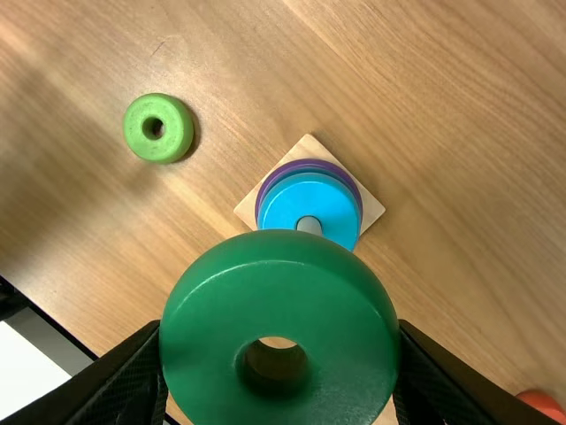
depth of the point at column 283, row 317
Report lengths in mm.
Its depth is about 82mm.
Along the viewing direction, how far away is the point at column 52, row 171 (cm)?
29.2cm.
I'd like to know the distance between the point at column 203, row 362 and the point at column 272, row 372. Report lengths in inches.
Close to 0.9in.
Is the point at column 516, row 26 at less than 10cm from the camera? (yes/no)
No
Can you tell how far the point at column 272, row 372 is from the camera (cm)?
Close to 9.8cm.
